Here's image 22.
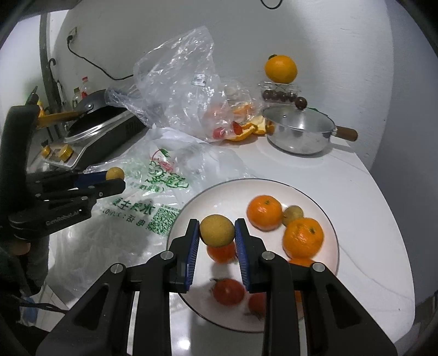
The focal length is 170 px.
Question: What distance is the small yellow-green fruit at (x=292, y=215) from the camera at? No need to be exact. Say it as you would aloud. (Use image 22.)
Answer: Seven inches.

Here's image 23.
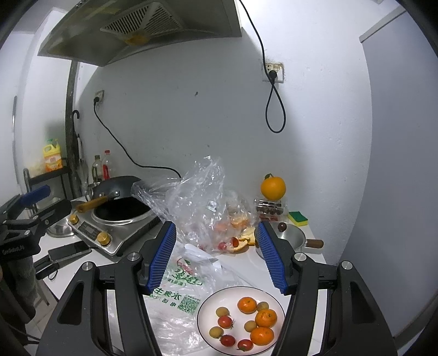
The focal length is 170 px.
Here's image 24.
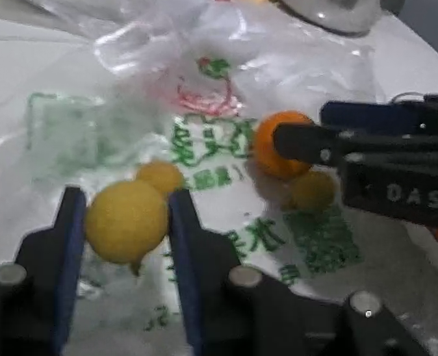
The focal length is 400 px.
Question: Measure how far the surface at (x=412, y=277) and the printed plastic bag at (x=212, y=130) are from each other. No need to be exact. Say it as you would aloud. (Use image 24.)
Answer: Six inches.

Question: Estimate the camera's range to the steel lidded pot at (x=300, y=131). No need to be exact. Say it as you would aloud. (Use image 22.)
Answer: Eleven inches.

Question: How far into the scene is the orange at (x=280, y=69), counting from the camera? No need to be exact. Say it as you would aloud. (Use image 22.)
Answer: Fourteen inches.

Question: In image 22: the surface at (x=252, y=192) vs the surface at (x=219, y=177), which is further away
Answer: The surface at (x=219, y=177).

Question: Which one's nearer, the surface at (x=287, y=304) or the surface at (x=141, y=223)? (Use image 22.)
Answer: The surface at (x=287, y=304).

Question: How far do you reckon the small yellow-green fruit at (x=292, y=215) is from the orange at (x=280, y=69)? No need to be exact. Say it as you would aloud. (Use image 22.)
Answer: Sixteen inches.

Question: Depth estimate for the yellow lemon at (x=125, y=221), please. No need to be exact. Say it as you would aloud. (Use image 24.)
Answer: Four inches.

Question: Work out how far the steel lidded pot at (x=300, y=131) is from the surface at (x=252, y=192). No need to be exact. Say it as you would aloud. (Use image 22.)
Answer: Six inches.

